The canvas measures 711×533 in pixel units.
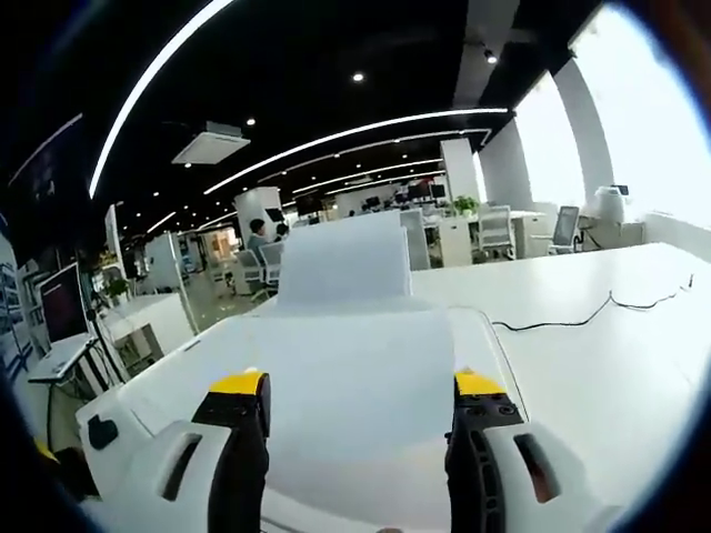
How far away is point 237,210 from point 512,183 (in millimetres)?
5917

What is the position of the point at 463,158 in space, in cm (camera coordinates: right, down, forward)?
(251.9, -260.8, 463.0)

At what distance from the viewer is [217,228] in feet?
15.085

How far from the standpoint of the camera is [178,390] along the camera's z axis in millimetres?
166

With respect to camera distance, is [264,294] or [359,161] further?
[359,161]

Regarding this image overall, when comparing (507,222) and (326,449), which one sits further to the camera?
(507,222)

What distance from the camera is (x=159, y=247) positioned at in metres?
2.004

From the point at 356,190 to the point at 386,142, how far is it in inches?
50.87

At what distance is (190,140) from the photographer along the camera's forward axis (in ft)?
7.060

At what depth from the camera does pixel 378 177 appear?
5018 mm

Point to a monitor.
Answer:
(61, 305)

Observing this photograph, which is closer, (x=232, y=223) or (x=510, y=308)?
(x=510, y=308)

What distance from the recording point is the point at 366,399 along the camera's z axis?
149mm

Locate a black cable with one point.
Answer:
(586,322)

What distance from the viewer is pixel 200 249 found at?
4.314m

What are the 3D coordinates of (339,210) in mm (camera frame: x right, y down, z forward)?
(-382, -1337, 5183)

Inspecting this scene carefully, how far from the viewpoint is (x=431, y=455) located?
0.091m

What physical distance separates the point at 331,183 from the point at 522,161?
4101mm

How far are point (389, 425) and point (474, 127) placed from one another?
5.619 metres
